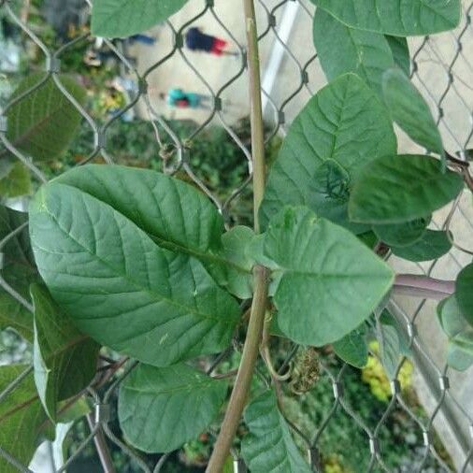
Measured from the camera, the green leaf @ 125,280 is 406 millimetres away.
Measured from the camera, the plant stem @ 422,286 is 437 millimetres away.
Measured from the camera, the surface at 64,338 is 414 millimetres away.
